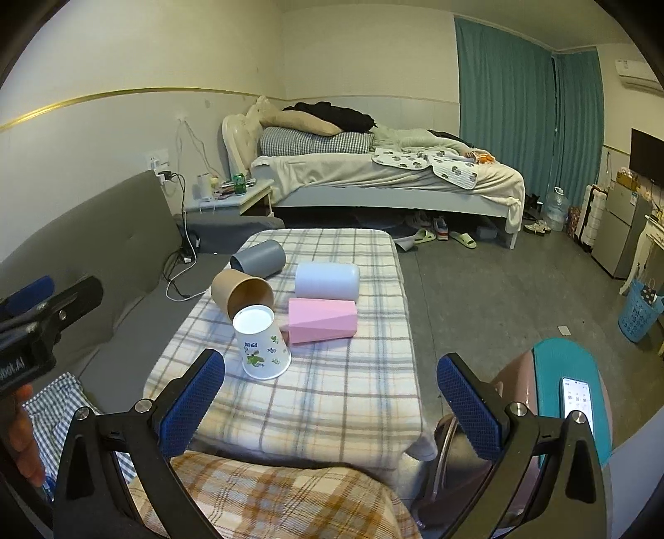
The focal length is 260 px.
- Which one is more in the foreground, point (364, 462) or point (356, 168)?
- Point (364, 462)
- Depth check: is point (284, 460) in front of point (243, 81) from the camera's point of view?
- Yes
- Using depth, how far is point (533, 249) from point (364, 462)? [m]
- 2.19 metres
